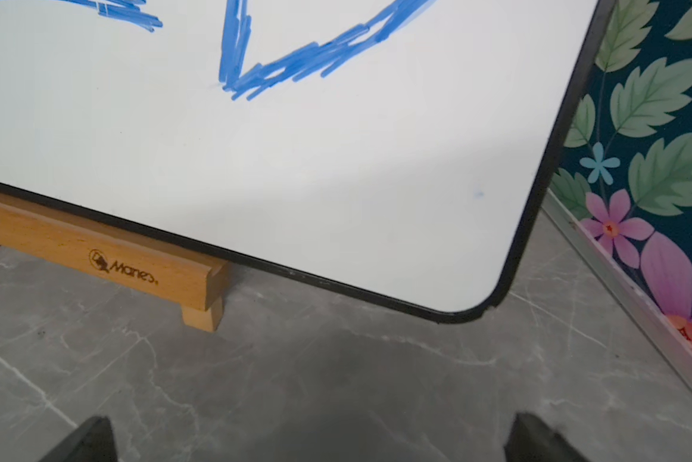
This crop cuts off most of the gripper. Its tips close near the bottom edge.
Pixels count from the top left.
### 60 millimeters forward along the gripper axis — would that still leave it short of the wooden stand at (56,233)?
yes

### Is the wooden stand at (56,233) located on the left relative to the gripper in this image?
yes

